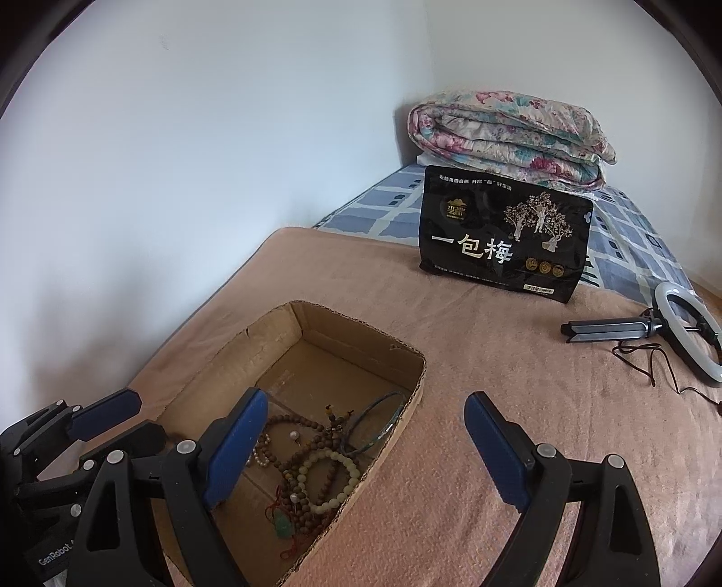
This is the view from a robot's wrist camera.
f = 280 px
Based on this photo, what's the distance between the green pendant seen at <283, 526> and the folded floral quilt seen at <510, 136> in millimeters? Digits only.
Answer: 1075
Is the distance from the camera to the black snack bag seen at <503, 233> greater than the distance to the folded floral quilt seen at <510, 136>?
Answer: No.
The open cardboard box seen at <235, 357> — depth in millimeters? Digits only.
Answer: 260
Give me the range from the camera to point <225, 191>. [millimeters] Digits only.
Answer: 396
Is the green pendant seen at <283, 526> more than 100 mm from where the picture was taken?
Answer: Yes.
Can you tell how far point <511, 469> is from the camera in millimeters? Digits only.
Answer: 67
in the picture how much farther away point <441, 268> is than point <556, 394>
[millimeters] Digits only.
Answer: 149
